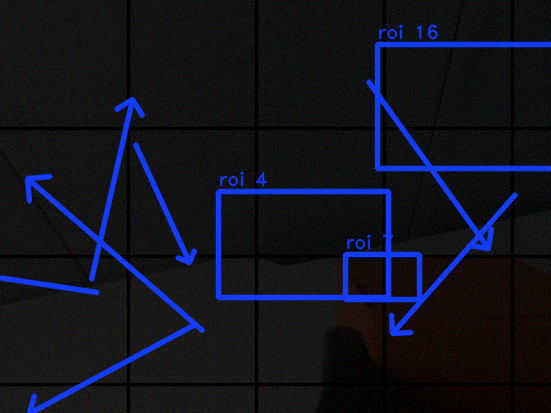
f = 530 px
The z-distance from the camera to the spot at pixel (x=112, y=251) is 61.0 centimetres.
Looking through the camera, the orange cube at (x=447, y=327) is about 10.3 centimetres away.
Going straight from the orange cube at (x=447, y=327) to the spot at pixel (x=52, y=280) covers 60.6 centimetres.
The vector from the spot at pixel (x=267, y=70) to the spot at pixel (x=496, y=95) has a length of 24.1 centimetres.
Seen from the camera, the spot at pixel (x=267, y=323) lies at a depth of 59.0 centimetres.
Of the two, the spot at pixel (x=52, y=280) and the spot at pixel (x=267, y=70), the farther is the spot at pixel (x=52, y=280).
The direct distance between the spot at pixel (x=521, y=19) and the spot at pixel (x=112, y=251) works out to 47.8 centimetres.
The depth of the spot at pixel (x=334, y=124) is 52.0 centimetres.
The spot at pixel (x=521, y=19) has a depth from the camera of 46.5 centimetres.
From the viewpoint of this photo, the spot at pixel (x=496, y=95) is 53.3 centimetres away.
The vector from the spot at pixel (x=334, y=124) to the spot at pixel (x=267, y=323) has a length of 23.2 centimetres.
